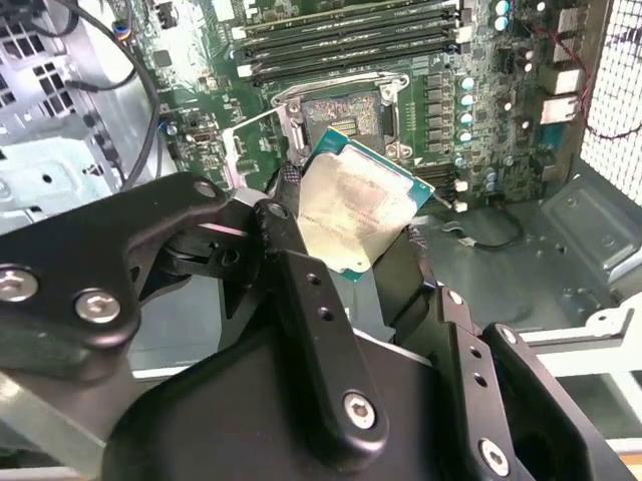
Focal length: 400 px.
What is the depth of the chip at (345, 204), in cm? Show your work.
Actual span ≈ 4.2 cm
Opposite edges: (301, 177), (396, 236)
Span in the image = √((396 − 301)² + (236 − 177)²) = 112 px
Depth = focal length × actual span / span in the image = 400 × 4.2 / 112 = 15.0 cm
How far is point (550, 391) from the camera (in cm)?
9.4
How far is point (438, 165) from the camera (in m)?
0.33
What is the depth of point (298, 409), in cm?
6.4
